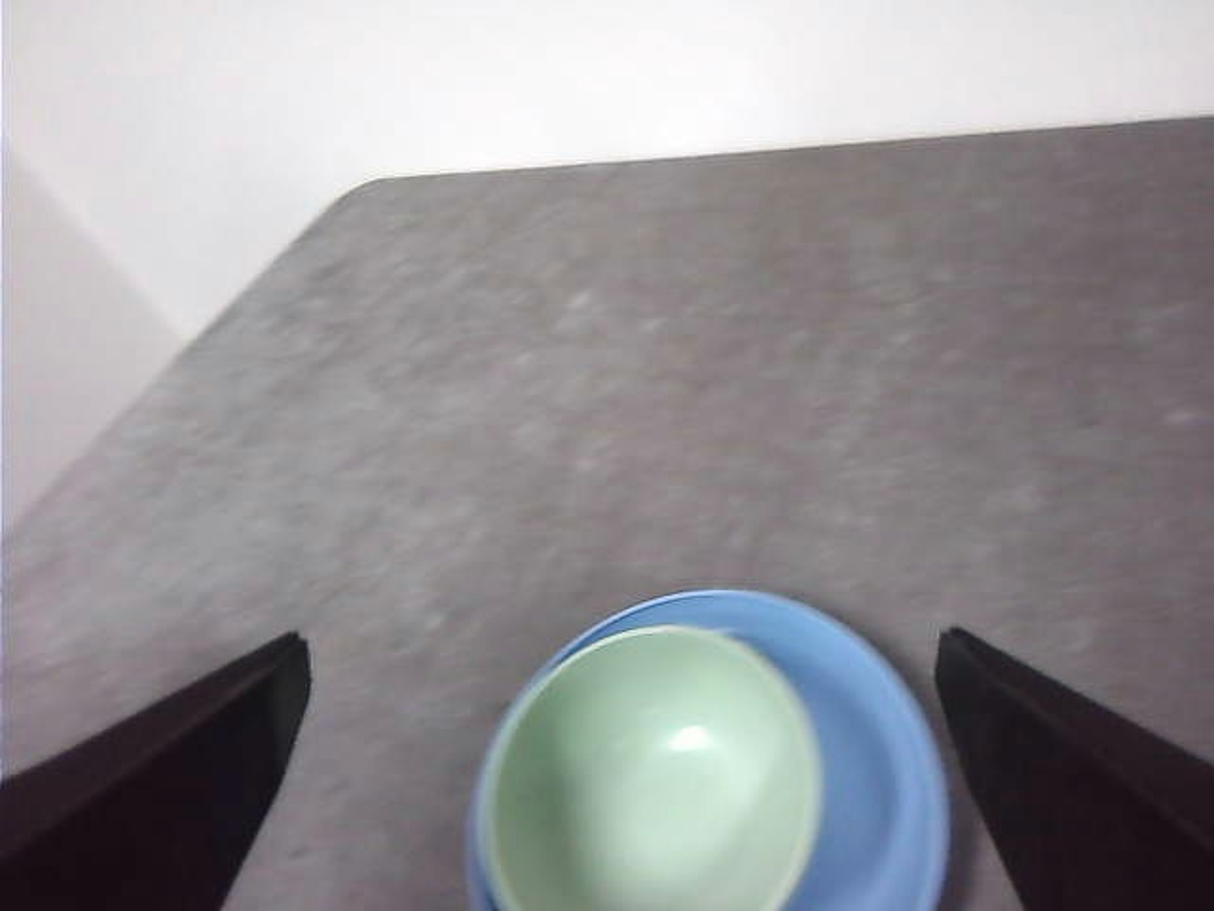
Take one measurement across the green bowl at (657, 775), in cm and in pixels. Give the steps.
Real size ~ 13.5 cm
Opposite edges: (488, 768), (820, 768)
Size in pixels = 820 - 488 = 332 px
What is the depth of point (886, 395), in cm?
50.6
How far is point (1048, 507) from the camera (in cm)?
42.1
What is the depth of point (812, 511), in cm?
46.7
